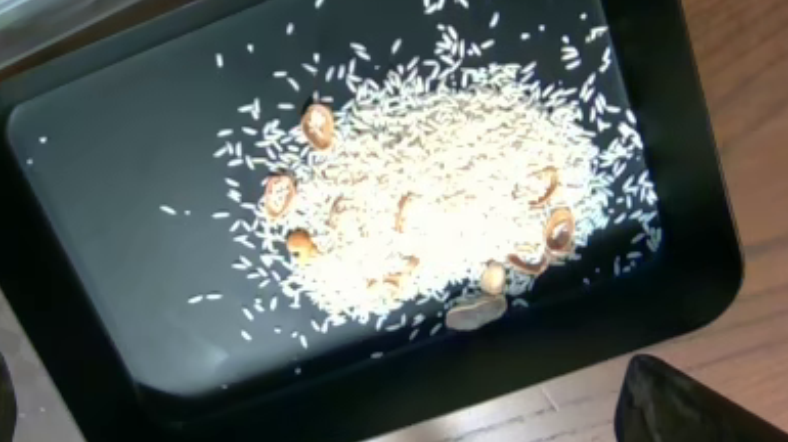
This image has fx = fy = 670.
(1) gripper to the black tray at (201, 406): go left or go right?
(1) right
(2) left
Solution: (2)
(2) From the tips of the fingers, how far forward along the approach axis is the black tray?
(1) 0.115 m
(2) 0.168 m
Solution: (2)
